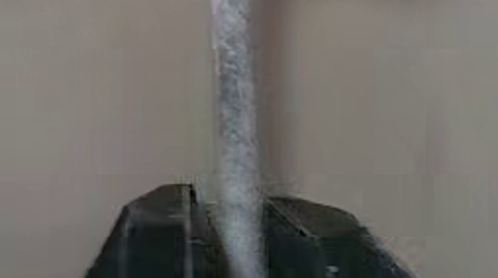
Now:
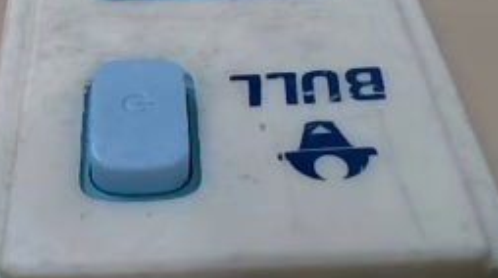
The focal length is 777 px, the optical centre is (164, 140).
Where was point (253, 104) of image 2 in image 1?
moved
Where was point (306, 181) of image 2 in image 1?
moved
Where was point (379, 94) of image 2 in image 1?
moved
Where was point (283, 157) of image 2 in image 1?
moved
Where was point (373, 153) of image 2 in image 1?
moved
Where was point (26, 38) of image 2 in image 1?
out of view
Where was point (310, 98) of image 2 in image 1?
moved
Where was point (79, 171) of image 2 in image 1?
moved
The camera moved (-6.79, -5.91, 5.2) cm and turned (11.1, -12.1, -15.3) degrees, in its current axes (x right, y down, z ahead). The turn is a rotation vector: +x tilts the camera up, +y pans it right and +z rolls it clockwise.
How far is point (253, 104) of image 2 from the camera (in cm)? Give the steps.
In image 1: it moved, so can't triangulate
Depth ~ 8.4 cm
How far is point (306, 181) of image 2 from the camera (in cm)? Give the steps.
In image 1: it moved, so can't triangulate
Depth ~ 7.6 cm
